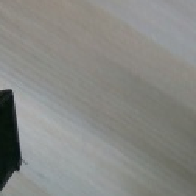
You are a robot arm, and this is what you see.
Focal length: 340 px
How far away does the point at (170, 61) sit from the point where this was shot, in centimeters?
14.4
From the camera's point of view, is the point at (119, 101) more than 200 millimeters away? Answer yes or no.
No
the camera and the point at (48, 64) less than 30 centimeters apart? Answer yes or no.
Yes
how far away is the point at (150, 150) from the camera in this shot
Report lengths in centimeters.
14.6
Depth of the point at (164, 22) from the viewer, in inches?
5.7
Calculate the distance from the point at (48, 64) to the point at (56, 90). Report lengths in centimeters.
1.2
